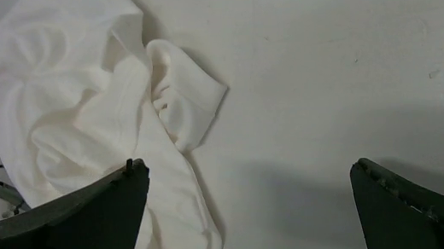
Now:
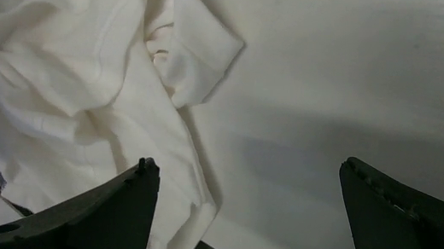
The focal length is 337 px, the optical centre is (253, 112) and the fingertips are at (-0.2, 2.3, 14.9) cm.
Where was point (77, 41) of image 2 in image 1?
[101, 111]
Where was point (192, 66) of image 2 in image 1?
[187, 109]
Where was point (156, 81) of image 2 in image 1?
[162, 132]
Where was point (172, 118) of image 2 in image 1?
[177, 159]
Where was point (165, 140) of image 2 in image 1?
[171, 179]
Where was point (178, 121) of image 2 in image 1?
[182, 161]
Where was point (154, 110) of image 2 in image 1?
[162, 154]
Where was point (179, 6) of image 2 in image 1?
[175, 65]
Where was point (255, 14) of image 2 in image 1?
[235, 63]
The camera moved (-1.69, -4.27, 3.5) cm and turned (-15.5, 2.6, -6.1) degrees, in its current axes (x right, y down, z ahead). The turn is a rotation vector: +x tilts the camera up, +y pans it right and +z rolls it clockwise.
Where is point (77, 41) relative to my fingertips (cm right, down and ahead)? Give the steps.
In image 1: (101, 111)
Lens distortion: small
Corrected for the turn = (101, 111) rotated by (15.5, -2.6, 6.1) degrees = (81, -2)
Disparity in y = -2 - 41 = -43 px
Pixels from centre = -2 - 112 = -114 px
Depth = (focal length * move down - pixels from centre * move ahead) / disparity = (337 * (-4.27) - (-114) * 3.5) / (-43) = (-1438.99 - (-399)) / (-43) = -1039.99 / (-43) = 24.2 cm
Right of the camera ≈ -12.8 cm
Down from the camera ≈ -5.2 cm
Offset = (right, down, depth) - fingertips = (-12.8, -5.2, 24.2) - (-0.2, 2.3, 14.9) = (-12.6, -7.5, 9.3) cm
Would the fingertips close on that exact spot? no
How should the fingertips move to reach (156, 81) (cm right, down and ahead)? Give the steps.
In image 1: (162, 132)
Lens distortion: small
Corrected for the turn = (162, 132) rotated by (15.5, -2.6, 6.1) degrees = (146, 28)
Disparity in y = 28 - 81 = -53 px
Pixels from centre = 28 - 112 = -84 px
Depth = (focal length * move down - pixels from centre * move ahead) / disparity = (337 * (-4.27) - (-84) * 3.5) / (-53) = (-1438.99 - (-294)) / (-53) = -1144.99 / (-53) = 21.6 cm
Right of the camera = (x - centre x) * depth / focal length = (156 - 253) * 21.6 / 337 = -6.2 cm
Down from the camera = (y - centre y) * depth / focal length = (81 - 112) * 21.6 / 337 = -2.0 cm
Offset = (right, down, depth) - fingertips = (-6.2, -2.0, 21.6) - (-0.2, 2.3, 14.9) = (-6.0, -4.3, 6.7) cm
Would the fingertips close on that exact spot? no
